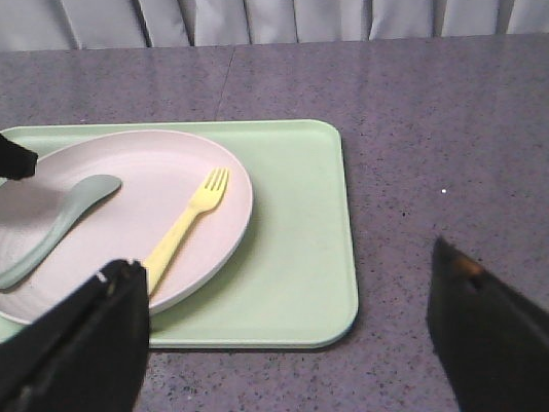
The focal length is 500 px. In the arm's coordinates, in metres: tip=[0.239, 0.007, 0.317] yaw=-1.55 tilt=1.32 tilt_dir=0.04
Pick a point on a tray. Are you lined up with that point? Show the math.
Tray: at (298, 226)
Going straight down, the gripper lands: below the picture
Error right in the picture ≈ -0.003 m
Error up in the picture ≈ 0.235 m
Picture right, in the arm's axes = (cos(yaw), sin(yaw)) = (cos(-1.55), sin(-1.55)) = (0.021, -1.000)
Picture up, in the arm's axes = (-sin(yaw), cos(yaw)) = (1.000, 0.021)
Move = error right * picture right + error up * picture up = -0.003 * (0.021, -1.000) + 0.235 * (1.000, 0.021) = (0.235, 0.008) m
New position = tip + move = (0.239, 0.007) + (0.235, 0.008) = (0.474, 0.015) m
Distance to move = sqrt(0.235^2 + 0.008^2) = 0.235 m
Lined up (within 0.02 m)? 0.235 >= 0.02, so no
